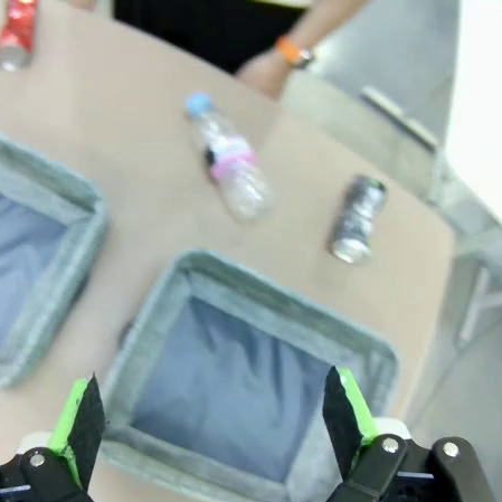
To set a block down between the dark can at (365, 198) and the bottle at (230, 157) in the image, which side of the bottle at (230, 157) should it go on, right or left?
right
From the camera's angle, does the red can at (15, 39) head right if it's pushed away from the bottle at (230, 157)?
no
Counting the dark can at (365, 198) and the red can at (15, 39), how many lie further right in the image than the red can at (15, 39): one or none?
one
